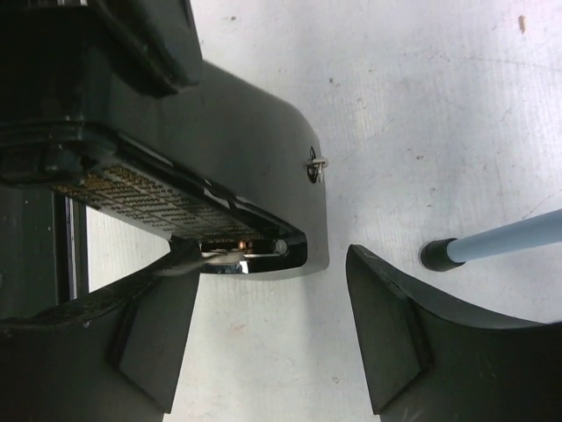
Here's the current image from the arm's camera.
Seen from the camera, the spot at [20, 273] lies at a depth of 0.293 m.
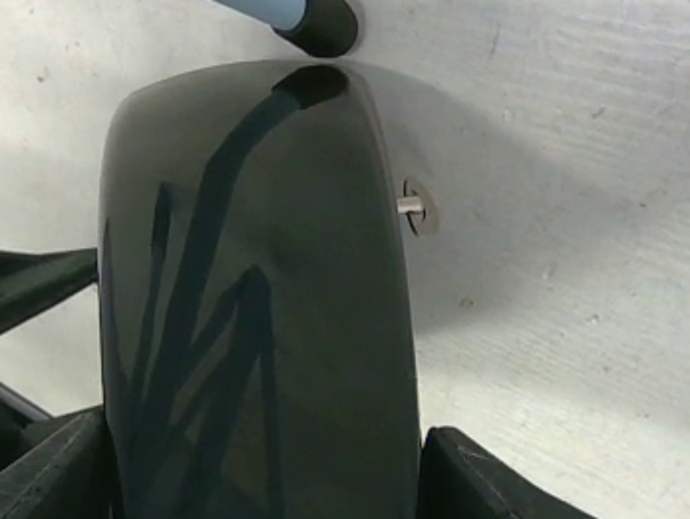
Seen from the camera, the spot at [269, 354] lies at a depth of 0.127 m.
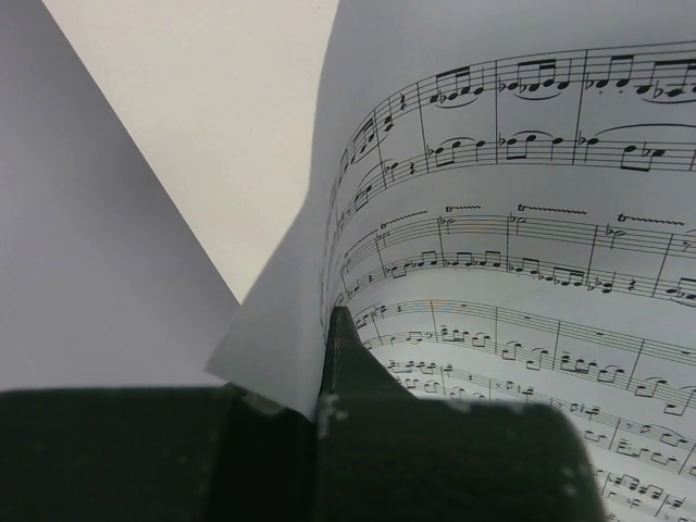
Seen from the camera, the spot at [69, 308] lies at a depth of 0.234 m.
